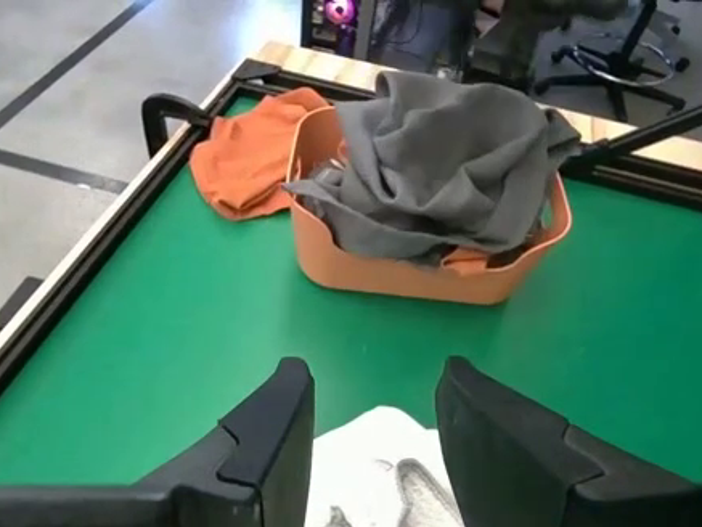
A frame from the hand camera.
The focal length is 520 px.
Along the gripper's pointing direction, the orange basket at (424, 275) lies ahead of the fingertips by 0.409 meters.
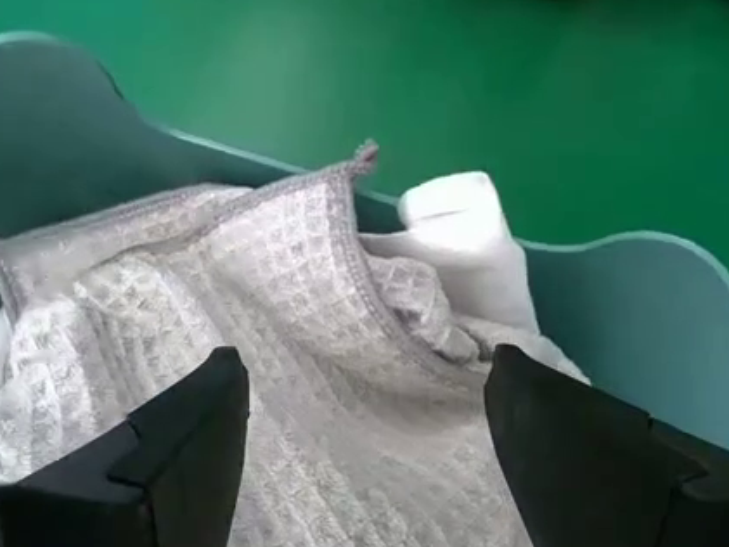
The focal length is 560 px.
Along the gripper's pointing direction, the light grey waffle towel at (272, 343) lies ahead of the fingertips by 0.057 meters.
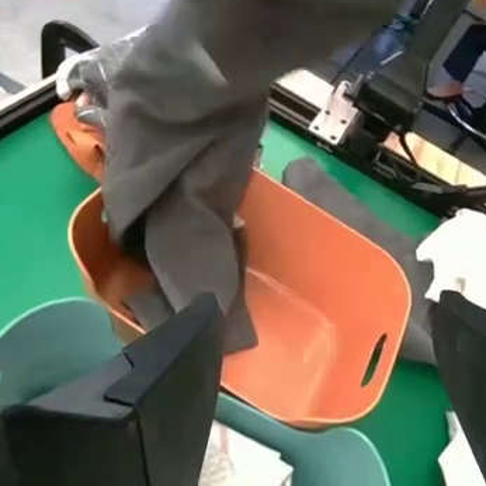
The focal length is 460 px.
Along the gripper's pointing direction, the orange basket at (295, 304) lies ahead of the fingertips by 0.367 meters.
